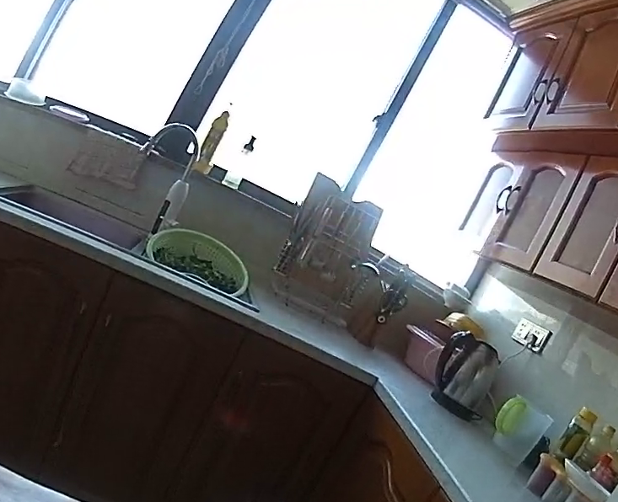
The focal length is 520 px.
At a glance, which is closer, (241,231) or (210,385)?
(210,385)

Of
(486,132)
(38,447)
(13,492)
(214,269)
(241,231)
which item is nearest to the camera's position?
(13,492)

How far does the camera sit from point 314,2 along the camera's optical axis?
75.47 inches

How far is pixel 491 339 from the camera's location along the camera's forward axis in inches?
73.89

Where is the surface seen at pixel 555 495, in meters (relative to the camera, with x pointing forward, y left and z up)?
(1.004, -0.588, -0.516)

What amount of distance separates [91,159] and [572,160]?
1527 mm

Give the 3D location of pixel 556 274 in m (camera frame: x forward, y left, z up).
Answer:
(1.302, -0.671, -0.025)

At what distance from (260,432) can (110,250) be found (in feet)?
1.982

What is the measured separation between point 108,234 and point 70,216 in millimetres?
140

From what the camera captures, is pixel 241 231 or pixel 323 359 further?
pixel 241 231

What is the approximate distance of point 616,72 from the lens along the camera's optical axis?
1.233 metres

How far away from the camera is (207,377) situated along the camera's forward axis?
1.245 m

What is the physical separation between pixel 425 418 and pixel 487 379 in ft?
1.177

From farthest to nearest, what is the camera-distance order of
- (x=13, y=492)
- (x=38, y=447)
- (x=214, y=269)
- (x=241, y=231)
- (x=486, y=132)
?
(x=486, y=132) → (x=241, y=231) → (x=214, y=269) → (x=38, y=447) → (x=13, y=492)

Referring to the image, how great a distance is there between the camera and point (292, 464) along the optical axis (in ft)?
4.319

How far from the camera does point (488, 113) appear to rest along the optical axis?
73.64 inches

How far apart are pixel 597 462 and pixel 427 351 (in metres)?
0.685

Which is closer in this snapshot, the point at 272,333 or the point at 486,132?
the point at 272,333

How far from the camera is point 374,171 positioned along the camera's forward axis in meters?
2.047

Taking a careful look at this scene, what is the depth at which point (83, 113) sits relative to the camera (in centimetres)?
177.2

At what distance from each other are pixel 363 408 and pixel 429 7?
5.453 feet

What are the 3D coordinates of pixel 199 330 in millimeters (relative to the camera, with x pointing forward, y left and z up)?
(1223, 264, -189)

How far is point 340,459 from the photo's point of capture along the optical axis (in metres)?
1.266
